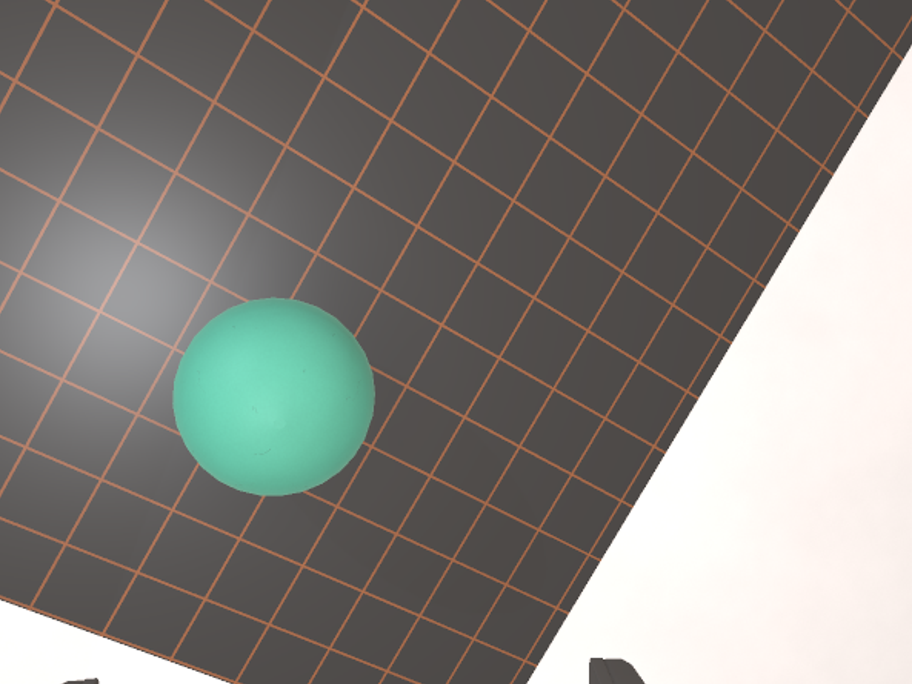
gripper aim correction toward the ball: 1.2 inches left / 0.2 inches up
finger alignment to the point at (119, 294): 3.6 inches left / 1.1 inches up
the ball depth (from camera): 8.2 inches
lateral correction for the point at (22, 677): Left
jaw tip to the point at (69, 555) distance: 8.2 inches
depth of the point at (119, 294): 10.0 inches
